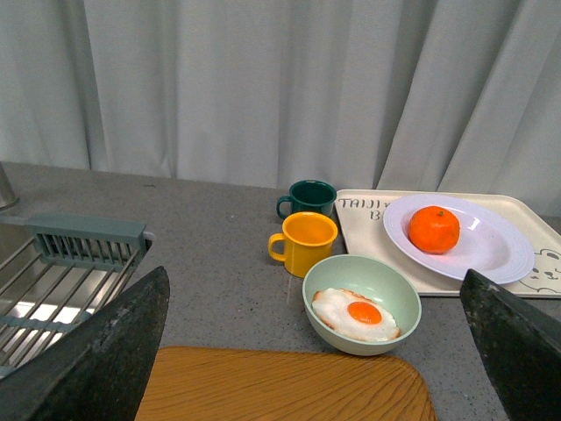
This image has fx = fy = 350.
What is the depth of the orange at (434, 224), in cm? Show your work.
True size ~ 7.1 cm
Endpoints: (434, 206), (434, 253)
Size in the image = 253 - 206 = 47 px
Depth = focal length * true size / size in the image = 350 * 7.1 / 47 = 52.9 cm
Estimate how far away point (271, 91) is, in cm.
59.4
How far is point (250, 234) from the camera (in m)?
0.58
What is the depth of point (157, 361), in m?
0.36
